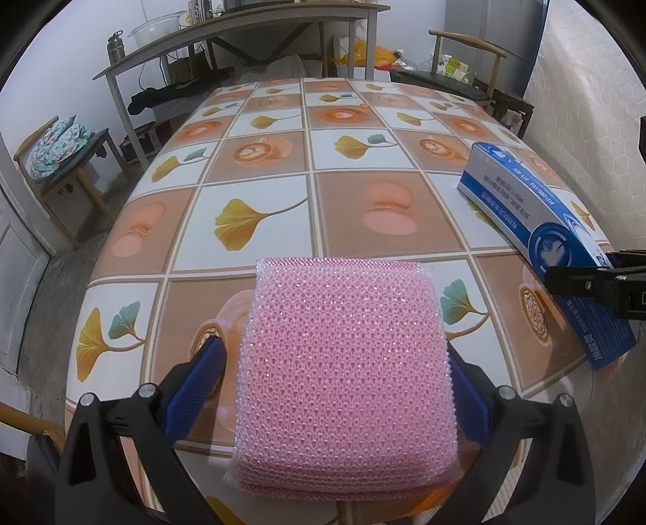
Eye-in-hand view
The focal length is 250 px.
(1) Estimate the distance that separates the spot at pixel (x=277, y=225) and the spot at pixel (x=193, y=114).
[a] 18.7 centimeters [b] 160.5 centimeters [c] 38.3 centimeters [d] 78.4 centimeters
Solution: c
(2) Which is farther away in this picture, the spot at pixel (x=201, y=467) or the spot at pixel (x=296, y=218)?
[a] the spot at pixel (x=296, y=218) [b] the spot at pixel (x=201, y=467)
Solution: a
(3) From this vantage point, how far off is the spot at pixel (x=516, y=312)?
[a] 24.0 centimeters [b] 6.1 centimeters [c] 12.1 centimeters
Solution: c
